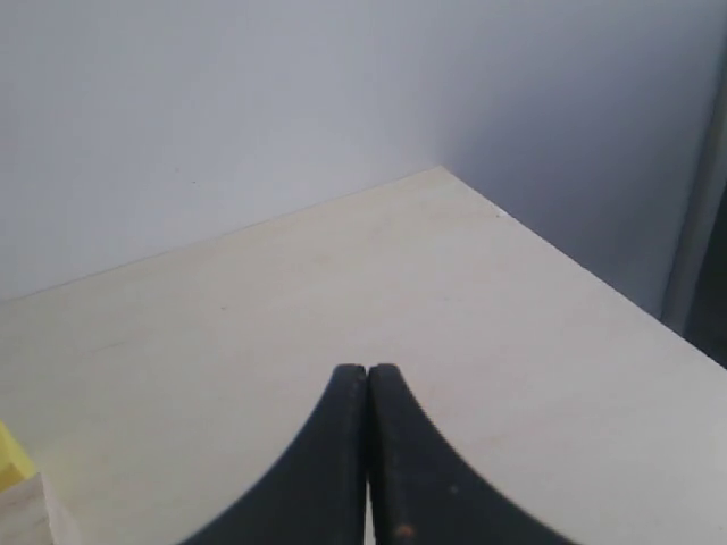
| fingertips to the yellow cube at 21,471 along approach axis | 21 centimeters |
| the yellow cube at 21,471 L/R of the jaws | Left |
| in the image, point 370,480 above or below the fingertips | Below |
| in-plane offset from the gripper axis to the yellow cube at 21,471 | Left by 24 centimeters; down by 21 centimeters |
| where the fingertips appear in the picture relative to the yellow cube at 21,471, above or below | Above |
